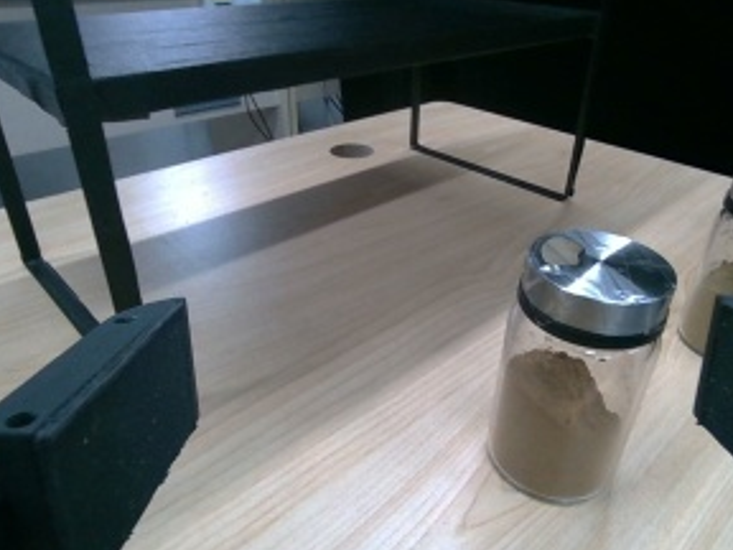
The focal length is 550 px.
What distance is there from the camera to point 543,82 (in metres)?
1.25

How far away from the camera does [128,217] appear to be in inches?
22.55

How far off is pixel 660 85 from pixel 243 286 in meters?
1.05

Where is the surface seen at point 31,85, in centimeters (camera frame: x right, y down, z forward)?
(-15.2, -8.6, 25.6)

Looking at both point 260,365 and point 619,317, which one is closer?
point 619,317

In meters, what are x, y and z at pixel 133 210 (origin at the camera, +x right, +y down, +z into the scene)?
(-0.244, -0.068, 0.589)

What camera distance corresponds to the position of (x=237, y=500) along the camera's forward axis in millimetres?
284

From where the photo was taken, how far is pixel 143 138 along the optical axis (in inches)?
69.10

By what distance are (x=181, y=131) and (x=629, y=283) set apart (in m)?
1.83

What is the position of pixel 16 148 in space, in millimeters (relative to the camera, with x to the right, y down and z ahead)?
(-929, -334, 1498)

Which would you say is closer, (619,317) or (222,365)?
(619,317)

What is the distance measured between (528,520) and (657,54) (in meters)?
1.14

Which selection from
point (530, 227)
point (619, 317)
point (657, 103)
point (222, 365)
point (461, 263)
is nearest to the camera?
point (619, 317)

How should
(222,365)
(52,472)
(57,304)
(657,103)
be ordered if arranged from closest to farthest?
(52,472), (222,365), (57,304), (657,103)

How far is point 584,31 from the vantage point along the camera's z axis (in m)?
0.50

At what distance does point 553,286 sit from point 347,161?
1.735 feet

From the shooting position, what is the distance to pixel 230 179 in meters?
0.67

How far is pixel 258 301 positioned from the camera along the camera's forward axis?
44.2 centimetres

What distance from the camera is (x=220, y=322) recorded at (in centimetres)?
41.9

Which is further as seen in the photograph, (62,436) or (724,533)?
(724,533)

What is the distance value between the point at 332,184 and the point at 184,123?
1351 mm

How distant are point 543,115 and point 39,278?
3.724ft

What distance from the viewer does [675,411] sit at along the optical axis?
0.34 metres
